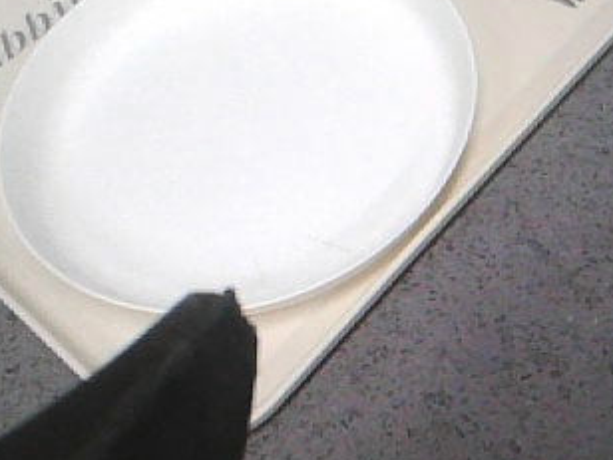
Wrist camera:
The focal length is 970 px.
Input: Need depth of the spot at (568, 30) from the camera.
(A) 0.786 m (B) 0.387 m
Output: (B)
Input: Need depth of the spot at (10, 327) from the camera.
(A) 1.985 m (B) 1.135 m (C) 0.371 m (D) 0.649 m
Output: (C)
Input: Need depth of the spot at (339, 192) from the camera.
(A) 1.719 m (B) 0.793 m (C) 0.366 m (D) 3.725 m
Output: (C)
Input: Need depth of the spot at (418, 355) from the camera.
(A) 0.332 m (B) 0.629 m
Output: (A)
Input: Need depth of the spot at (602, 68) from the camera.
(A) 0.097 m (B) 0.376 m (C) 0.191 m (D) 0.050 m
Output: (B)
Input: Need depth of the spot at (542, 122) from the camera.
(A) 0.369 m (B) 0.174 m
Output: (A)
